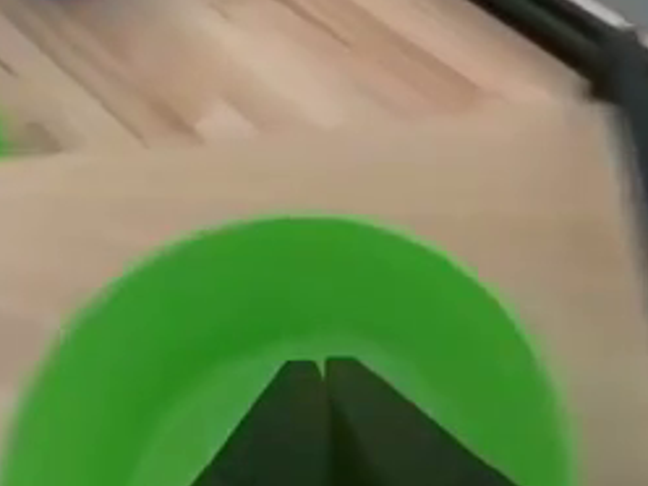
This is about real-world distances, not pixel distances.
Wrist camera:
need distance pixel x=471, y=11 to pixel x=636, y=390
They're about 283mm apart.
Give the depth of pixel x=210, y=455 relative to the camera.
Looks like 218mm.
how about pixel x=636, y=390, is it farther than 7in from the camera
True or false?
True.
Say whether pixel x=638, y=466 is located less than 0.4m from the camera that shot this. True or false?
True.
